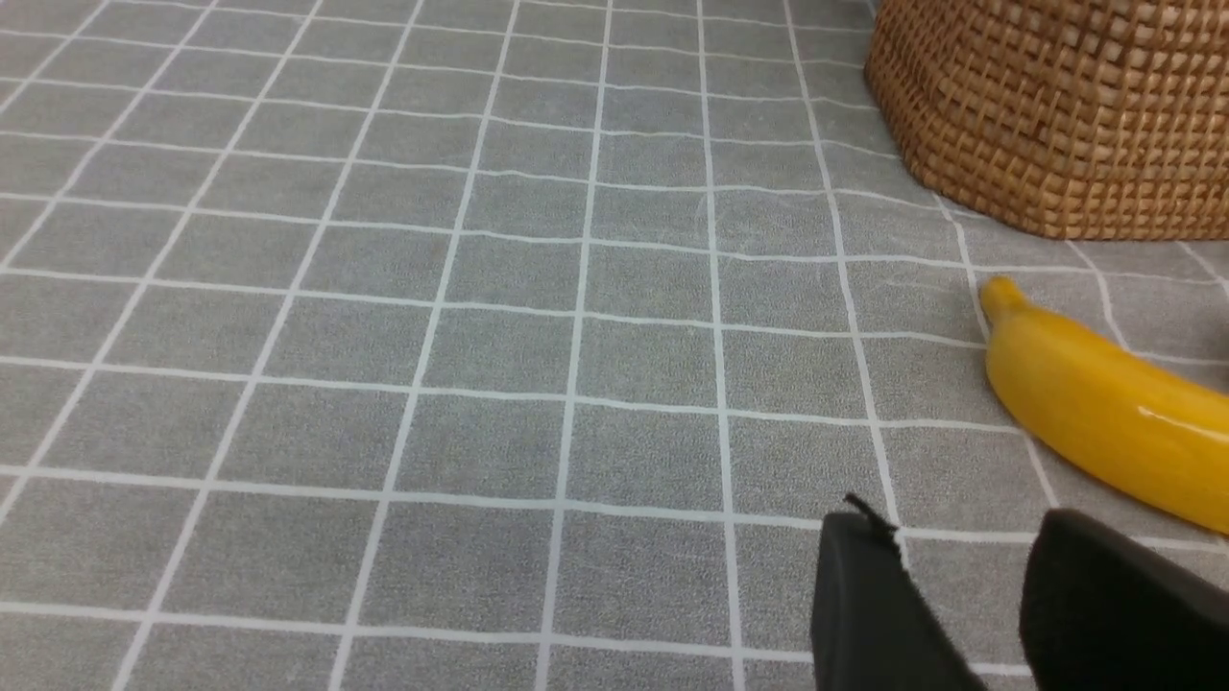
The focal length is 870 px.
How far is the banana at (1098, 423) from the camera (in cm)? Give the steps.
Real size ≈ 3.6 cm
Opposite edges: (1075, 467), (1135, 355)
Size in pixels = sqrt((1135 - 1075)^2 + (467 - 355)^2) = 127 px
Depth = focal length * real size / size in pixels = 870 * 3.6 / 127 = 24.7 cm
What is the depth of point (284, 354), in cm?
26.7
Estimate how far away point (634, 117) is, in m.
0.38
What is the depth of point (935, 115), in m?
0.34
